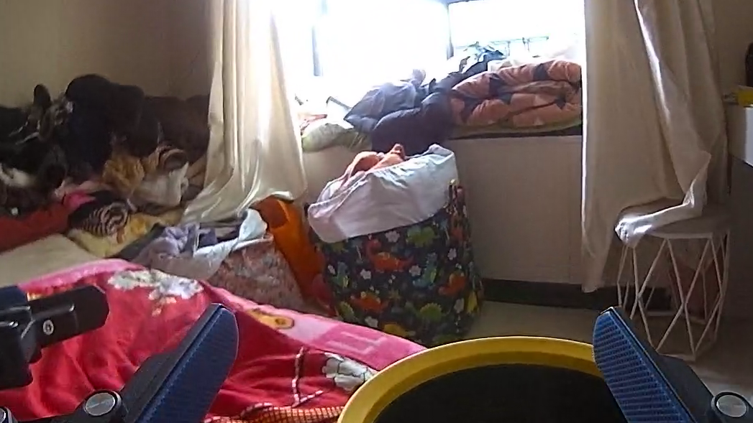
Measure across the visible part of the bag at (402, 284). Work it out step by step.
True size ~ 51.3 cm
Edge pixels: (337, 313), (472, 253)
Size in pixels = sqrt((472 - 337)**2 + (313 - 253)**2) = 148 px
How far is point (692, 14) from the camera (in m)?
1.021
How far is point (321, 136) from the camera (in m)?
1.960
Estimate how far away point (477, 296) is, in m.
1.521
